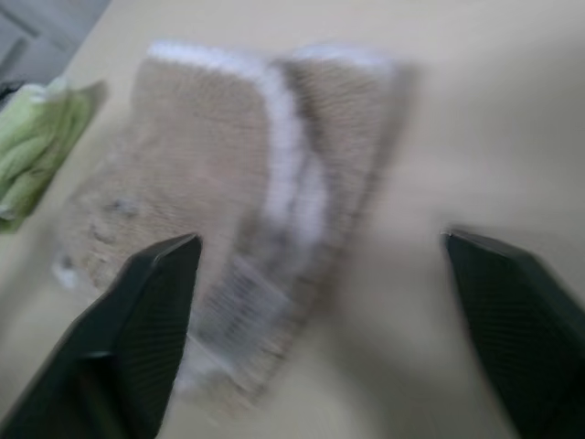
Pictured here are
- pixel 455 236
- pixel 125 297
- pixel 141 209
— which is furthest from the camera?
pixel 141 209

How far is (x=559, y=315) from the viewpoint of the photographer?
6.1 centimetres

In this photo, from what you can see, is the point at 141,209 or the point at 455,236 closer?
the point at 455,236

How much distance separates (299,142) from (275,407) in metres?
0.077

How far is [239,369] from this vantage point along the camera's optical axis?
0.359 ft

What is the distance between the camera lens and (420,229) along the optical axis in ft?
0.326

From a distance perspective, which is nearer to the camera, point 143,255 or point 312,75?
point 143,255

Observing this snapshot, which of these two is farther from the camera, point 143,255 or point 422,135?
point 422,135

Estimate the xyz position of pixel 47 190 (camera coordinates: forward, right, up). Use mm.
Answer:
(339, -229, 27)

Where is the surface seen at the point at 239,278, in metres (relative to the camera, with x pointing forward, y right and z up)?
(0.116, -0.015, -0.019)

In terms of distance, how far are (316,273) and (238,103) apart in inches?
2.38

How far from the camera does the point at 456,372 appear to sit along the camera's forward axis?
8.2 cm

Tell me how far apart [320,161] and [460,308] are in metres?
0.054

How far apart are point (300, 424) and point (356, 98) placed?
9.8cm

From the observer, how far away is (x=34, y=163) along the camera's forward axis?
324 mm

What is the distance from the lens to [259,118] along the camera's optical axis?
113 millimetres

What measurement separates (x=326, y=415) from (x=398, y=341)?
0.089 ft

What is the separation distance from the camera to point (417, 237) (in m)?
0.099

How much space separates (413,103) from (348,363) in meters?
0.078

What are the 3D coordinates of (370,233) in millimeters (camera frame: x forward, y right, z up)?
(106, 24, -4)

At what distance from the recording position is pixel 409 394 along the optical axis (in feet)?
0.283

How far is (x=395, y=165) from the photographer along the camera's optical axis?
108mm

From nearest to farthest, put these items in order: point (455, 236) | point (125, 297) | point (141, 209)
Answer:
point (125, 297) → point (455, 236) → point (141, 209)
